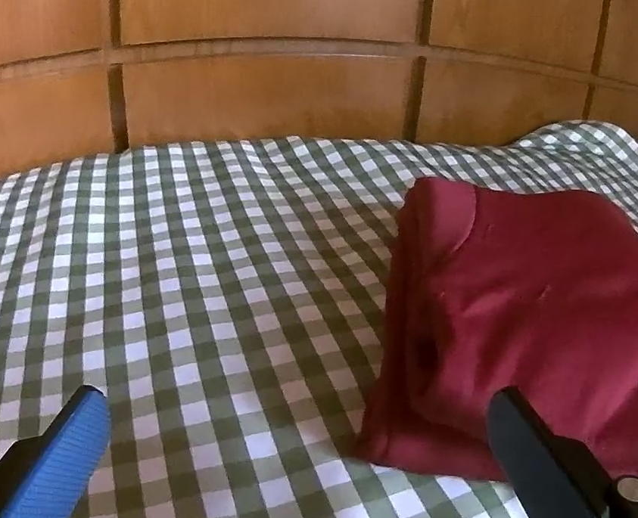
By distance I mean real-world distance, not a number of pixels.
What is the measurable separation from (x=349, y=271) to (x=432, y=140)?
0.389 meters

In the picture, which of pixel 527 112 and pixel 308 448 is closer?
pixel 308 448

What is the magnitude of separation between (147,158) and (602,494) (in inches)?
20.47

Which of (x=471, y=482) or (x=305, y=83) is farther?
(x=305, y=83)

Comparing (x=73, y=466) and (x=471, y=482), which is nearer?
(x=73, y=466)

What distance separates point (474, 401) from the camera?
19.3 cm

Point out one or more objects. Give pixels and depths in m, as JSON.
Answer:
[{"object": "bed", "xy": [72, 303], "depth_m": 0.308}]

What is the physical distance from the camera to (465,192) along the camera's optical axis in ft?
1.140

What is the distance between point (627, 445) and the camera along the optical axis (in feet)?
0.600

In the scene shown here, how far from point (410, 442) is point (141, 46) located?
19.14 inches

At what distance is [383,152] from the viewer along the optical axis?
54.4 centimetres

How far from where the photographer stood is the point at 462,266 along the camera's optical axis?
271 millimetres

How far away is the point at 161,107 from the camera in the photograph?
1.691ft

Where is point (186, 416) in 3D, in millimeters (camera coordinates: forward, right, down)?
(240, -72, 87)

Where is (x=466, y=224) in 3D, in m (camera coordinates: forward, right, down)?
(0.313, 0.103, -0.024)

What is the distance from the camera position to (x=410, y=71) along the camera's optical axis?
23.45 inches

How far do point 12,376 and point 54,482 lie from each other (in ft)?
0.750

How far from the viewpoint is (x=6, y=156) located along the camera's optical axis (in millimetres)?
472
